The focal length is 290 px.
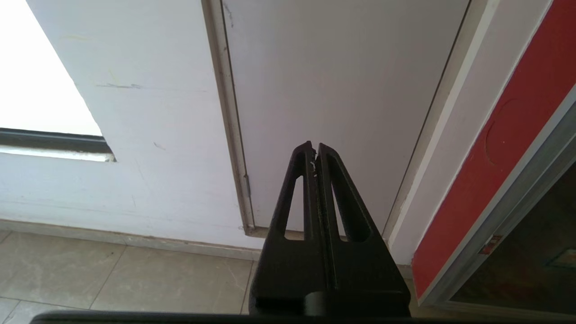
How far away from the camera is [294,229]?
115.3 centimetres
